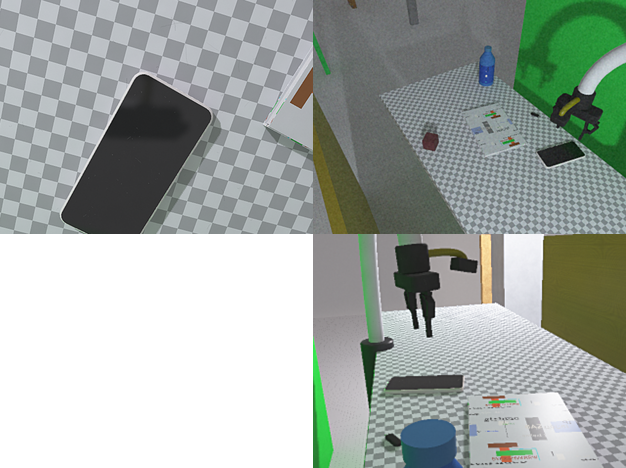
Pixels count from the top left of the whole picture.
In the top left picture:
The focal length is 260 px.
From the viewpoint of this photo, pixel (33, 154) is 224 mm away.
From the viewpoint of this photo, pixel (270, 152) is 227 mm away.
The Euclidean distance from pixel (284, 48) to the phone @ (136, 161) measures 151 mm.
